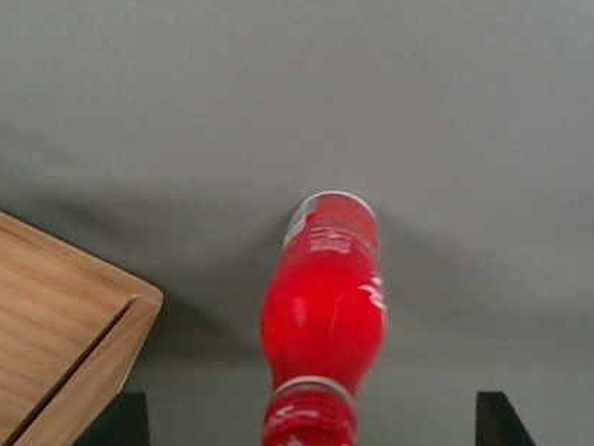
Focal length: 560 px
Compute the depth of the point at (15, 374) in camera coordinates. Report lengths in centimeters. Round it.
Close to 24cm.
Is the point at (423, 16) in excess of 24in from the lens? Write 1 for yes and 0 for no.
0
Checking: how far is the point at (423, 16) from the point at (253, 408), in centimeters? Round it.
Close to 27cm.
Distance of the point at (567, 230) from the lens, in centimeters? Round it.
Looks like 32cm.
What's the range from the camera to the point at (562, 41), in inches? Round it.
The point at (562, 41) sits about 11in away.
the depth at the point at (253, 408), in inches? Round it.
Roughly 15in.
